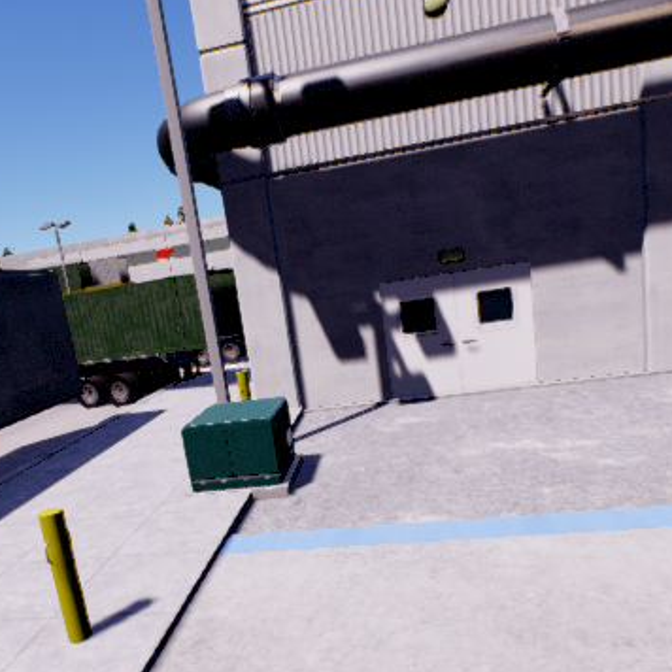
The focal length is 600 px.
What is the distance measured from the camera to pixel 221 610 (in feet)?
17.3

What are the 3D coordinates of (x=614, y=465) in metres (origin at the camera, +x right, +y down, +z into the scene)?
(3.51, 1.70, 7.98)

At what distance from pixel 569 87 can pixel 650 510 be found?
28.8 feet

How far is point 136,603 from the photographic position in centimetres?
536

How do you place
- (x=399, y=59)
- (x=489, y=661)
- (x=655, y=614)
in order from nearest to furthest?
(x=489, y=661) < (x=655, y=614) < (x=399, y=59)

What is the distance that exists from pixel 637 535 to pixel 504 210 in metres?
8.06

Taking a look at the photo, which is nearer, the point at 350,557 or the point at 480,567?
the point at 480,567

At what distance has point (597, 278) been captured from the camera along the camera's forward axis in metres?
12.7

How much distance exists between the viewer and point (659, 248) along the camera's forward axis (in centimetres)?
1239

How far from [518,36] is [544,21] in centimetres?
46

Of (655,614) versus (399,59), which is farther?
(399,59)

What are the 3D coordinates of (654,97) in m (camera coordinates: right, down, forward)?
(5.59, -4.15, 12.09)

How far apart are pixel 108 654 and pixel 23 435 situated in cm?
1306

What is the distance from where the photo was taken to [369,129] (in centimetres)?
1277

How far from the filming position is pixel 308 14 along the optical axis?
12.6 meters

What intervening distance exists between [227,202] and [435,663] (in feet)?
34.6

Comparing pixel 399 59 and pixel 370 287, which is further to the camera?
pixel 370 287

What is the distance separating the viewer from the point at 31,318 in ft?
39.0

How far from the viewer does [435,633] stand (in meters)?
4.63

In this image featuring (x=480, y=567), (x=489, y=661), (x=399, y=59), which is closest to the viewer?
(x=489, y=661)

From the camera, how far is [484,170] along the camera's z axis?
12.7m

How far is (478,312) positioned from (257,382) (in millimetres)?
4907

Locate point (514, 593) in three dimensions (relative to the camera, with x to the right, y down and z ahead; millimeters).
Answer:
(1501, 2217, 5105)
